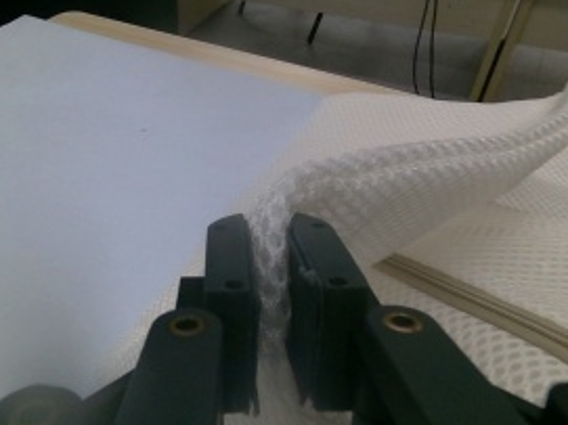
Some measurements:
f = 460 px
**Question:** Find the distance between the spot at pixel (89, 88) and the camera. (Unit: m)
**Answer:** 0.408 meters

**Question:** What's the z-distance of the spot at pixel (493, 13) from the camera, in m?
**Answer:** 1.439 meters

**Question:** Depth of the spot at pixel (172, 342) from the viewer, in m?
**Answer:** 0.064 meters

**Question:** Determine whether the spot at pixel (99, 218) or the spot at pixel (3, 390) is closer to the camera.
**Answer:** the spot at pixel (3, 390)

